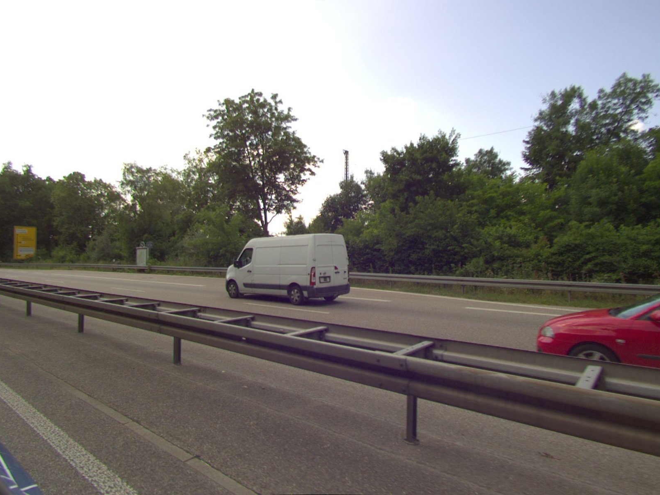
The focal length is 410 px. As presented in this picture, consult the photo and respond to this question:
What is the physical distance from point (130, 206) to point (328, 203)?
77.4 feet

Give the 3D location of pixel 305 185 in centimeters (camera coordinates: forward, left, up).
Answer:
(3117, 188, 454)

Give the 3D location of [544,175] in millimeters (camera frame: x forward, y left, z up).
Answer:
(33640, -17370, 5657)

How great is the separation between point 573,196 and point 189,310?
26.2 m

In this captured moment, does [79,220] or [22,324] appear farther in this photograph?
[79,220]

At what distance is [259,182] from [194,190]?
3700 centimetres

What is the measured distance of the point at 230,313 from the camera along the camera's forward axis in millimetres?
12938

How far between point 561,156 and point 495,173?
18.3 ft

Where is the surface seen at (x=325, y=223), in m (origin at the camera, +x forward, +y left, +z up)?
(50.80, 0.55, 2.90)

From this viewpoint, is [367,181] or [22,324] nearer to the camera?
[22,324]

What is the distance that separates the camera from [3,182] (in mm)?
67197

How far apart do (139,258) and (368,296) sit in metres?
33.7

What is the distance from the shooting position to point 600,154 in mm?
31456

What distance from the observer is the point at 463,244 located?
19100mm

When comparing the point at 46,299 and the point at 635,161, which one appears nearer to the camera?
the point at 46,299

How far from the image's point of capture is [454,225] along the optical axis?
20.0 metres

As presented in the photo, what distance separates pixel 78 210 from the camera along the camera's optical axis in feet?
212

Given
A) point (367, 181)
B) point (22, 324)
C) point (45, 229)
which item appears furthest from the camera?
point (45, 229)

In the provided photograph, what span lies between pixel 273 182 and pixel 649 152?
26.8 metres

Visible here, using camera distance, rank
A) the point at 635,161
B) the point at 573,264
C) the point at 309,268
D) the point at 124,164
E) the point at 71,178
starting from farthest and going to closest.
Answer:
the point at 71,178, the point at 124,164, the point at 635,161, the point at 573,264, the point at 309,268

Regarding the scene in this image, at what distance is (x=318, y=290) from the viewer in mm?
13489

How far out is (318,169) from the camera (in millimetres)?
29798

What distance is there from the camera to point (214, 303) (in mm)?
15540
